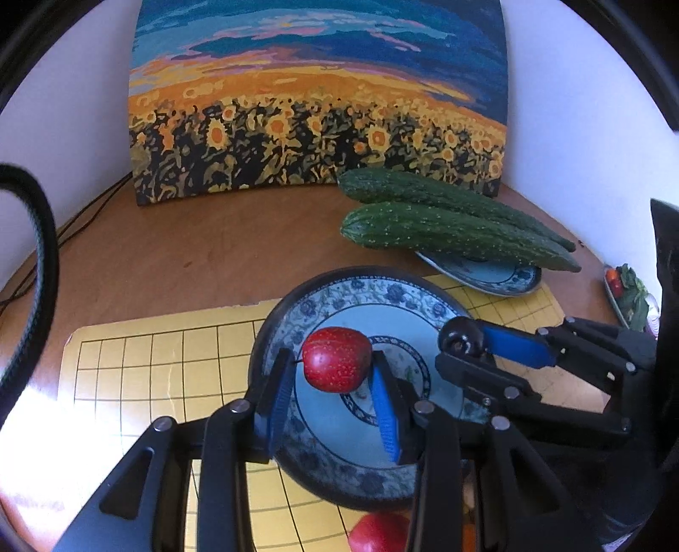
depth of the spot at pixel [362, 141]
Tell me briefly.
Somewhere near 25.0 cm.
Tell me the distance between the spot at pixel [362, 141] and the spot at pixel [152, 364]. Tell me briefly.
Estimated: 28.1 cm.
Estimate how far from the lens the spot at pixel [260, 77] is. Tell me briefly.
18.7 cm, roughly.
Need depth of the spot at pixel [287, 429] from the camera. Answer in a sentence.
That's 11.4 cm.
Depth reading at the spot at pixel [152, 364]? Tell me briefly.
About 12.9 cm from the camera.
